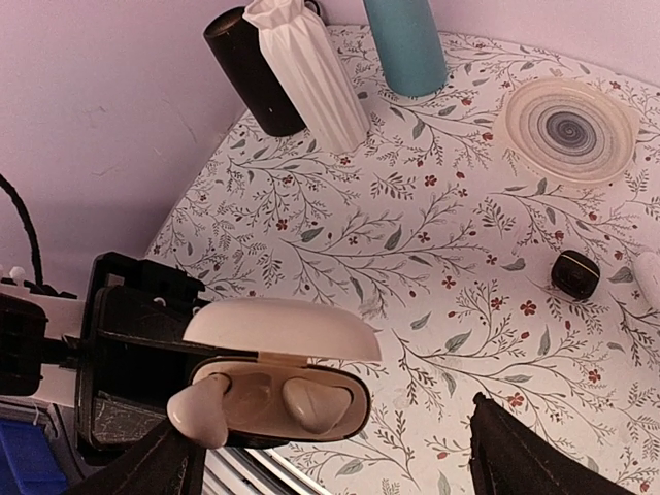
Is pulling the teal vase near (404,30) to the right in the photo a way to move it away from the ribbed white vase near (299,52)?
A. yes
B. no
A. yes
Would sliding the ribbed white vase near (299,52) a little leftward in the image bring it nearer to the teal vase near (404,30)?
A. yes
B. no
B. no
